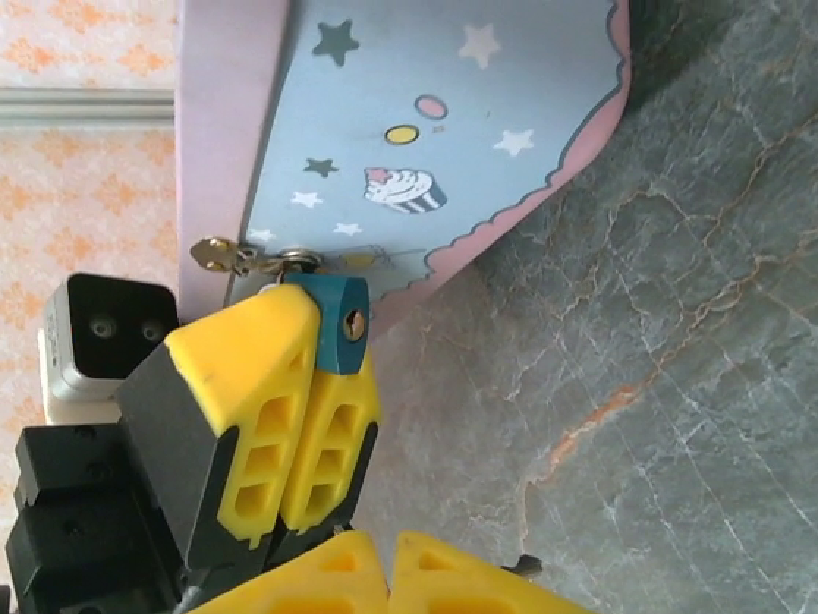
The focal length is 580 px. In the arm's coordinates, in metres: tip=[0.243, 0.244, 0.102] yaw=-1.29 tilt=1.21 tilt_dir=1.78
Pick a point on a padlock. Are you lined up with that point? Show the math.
Padlock: pixel (345, 327)
Spot straight below the gripper: (776, 456)
Offset right in the image ≈ -0.061 m
Offset up in the image ≈ 0.019 m
Image right, in the arm's axes = (cos(yaw), sin(yaw)) = (cos(-1.29), sin(-1.29)) = (0.277, -0.961)
Image up, in the arm's axes = (-sin(yaw), cos(yaw)) = (0.961, 0.277)
Move = offset right × image right + offset up × image up = -0.061 × (0.277, -0.961) + 0.019 × (0.961, 0.277) = (0.001, 0.064) m
New position = tip + move = (0.243, 0.244) + (0.001, 0.064) = (0.244, 0.308) m
Distance to move = √(0.001² + 0.064²) = 0.064 m
Lined up (within 0.02 m)? 0.064 ≥ 0.02, so no
